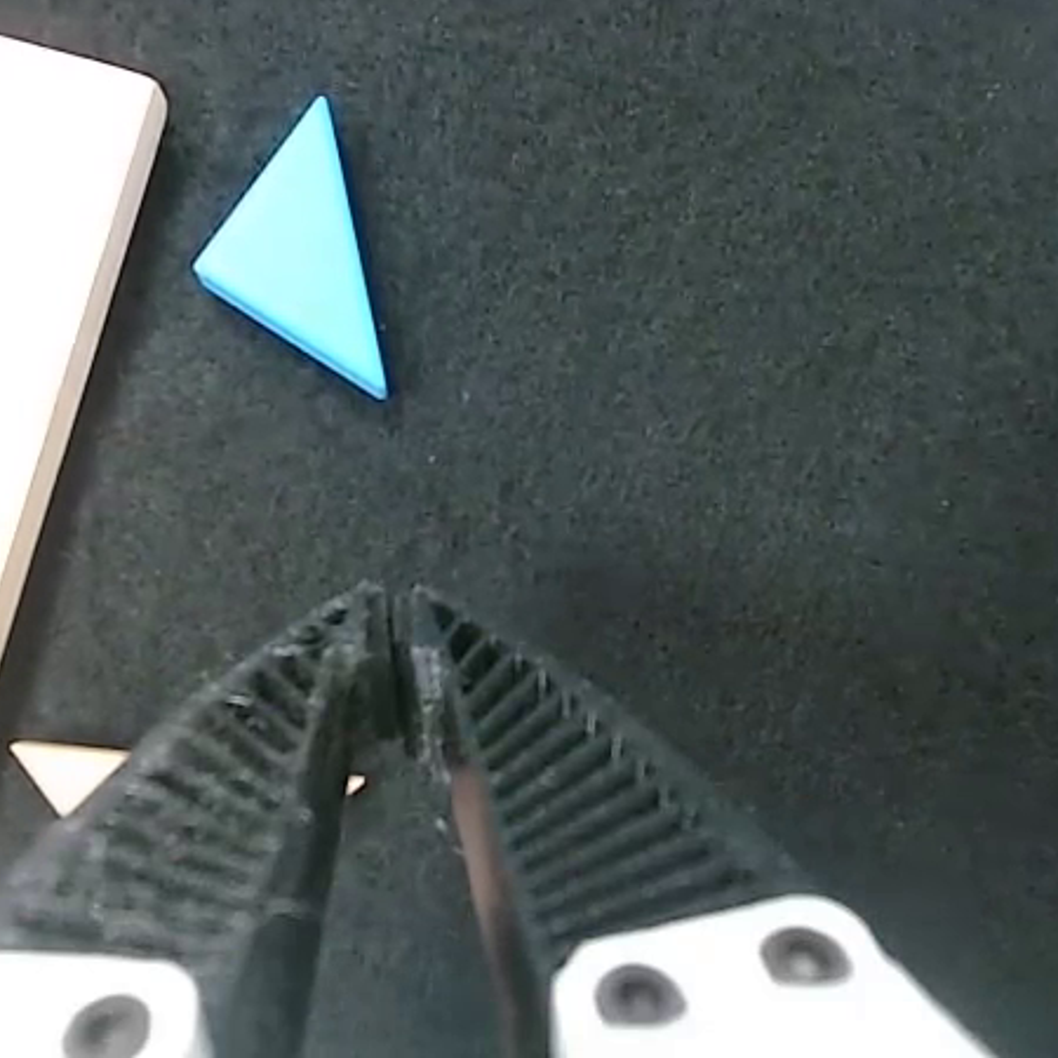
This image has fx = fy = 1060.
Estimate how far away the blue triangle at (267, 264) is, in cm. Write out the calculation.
Actual span ≈ 2.4 cm
Opposite edges: (198, 279), (357, 246)
Span in pixels = √((357 − 198)² + (279 − 246)²) = 162 px
Distance from the camera = focal length × actual span / span in pixels = 1060 × 2.4 / 162 = 15.7 cm
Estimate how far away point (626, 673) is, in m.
0.161
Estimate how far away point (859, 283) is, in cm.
17.3
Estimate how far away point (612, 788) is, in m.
0.098
